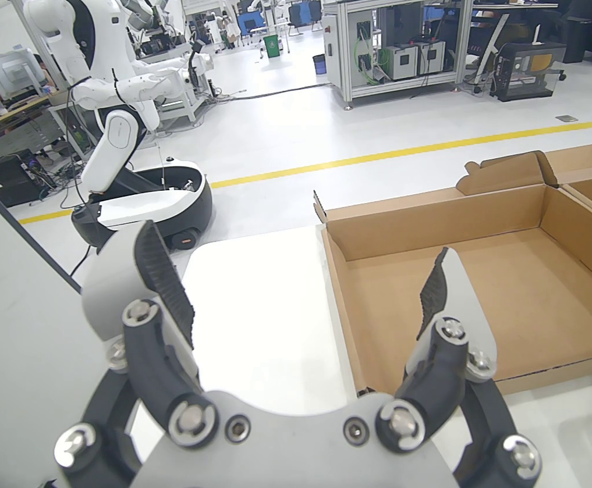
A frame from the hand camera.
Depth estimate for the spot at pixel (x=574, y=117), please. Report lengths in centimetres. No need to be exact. 198 cm.
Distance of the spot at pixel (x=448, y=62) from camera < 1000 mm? No.
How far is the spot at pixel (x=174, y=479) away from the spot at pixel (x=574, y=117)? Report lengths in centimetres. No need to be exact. 309 cm.
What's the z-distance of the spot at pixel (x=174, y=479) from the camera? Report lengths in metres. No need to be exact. 0.05 m.
